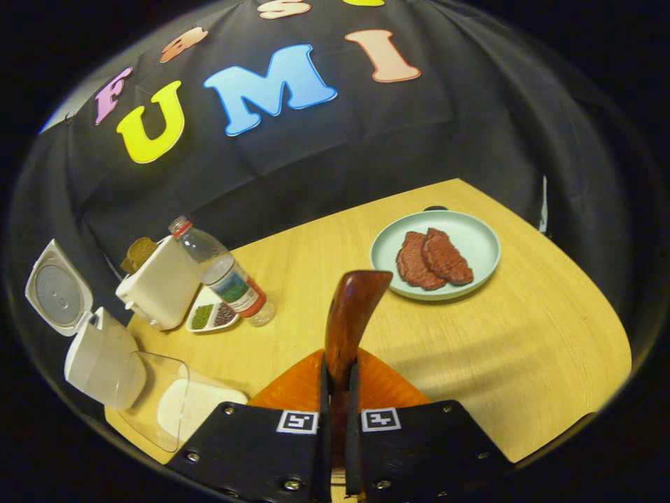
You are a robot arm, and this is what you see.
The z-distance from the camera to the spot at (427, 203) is 0.461 m.
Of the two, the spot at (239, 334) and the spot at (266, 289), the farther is the spot at (266, 289).
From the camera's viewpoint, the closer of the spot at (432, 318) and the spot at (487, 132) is the spot at (432, 318).
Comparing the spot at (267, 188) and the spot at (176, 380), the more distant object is the spot at (267, 188).
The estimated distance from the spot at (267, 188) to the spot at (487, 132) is 0.713 m.
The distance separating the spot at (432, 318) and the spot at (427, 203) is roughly 0.317 m.
